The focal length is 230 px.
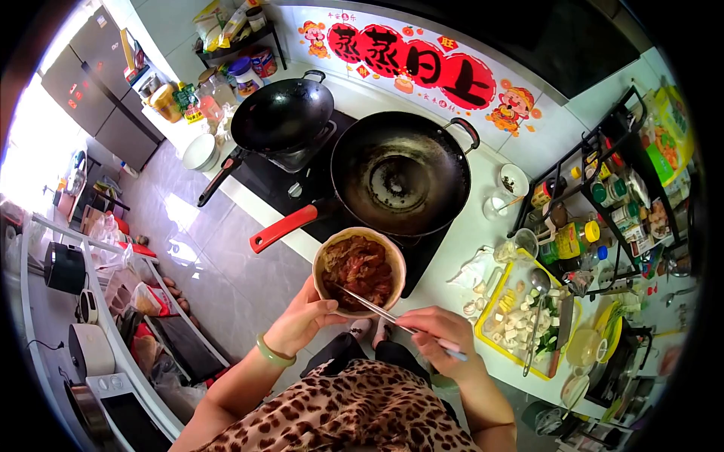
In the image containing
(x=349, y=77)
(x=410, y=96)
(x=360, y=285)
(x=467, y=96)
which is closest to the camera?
(x=360, y=285)

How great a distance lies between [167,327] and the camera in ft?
2.85

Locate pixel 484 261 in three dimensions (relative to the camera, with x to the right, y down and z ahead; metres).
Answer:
(0.362, 0.101, 0.558)

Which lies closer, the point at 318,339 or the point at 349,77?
the point at 349,77

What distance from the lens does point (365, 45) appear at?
1.858ft

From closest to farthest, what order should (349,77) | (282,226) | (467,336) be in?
1. (467,336)
2. (282,226)
3. (349,77)

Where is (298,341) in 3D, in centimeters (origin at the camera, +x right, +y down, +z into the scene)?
(-8.3, 18.0, 31.8)

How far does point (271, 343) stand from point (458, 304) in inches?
18.94

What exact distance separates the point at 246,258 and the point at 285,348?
126.3cm

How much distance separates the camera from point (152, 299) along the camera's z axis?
1.01 meters

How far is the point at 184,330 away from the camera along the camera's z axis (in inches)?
39.03

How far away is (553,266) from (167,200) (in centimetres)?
436.5

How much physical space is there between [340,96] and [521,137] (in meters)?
0.65

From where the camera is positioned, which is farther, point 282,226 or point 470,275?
point 470,275

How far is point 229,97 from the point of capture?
752 millimetres

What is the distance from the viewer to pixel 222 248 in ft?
4.82

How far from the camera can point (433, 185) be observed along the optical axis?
23.06 inches

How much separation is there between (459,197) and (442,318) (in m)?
0.35

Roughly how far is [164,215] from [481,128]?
243.1cm

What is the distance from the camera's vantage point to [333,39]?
1.980 ft

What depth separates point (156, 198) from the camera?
1.61m

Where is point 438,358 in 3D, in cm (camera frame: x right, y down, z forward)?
(10.0, 15.5, 22.3)
